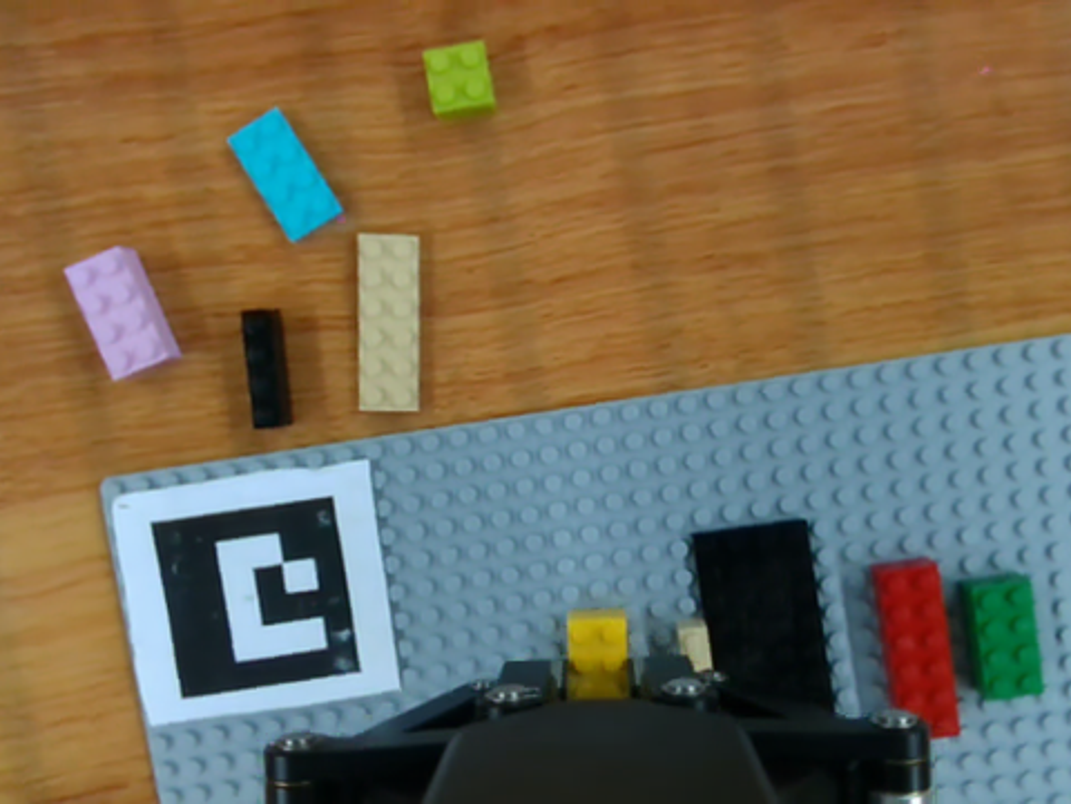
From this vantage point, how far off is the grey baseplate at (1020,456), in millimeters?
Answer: 282 millimeters
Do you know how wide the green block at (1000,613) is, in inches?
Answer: 0.7 inches
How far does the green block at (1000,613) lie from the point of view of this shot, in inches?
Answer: 10.7 inches
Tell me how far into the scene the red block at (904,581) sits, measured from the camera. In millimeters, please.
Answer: 274 millimeters
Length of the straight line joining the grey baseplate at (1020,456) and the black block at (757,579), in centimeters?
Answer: 8.1 centimeters
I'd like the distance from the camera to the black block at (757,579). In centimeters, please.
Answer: 27.8 centimeters
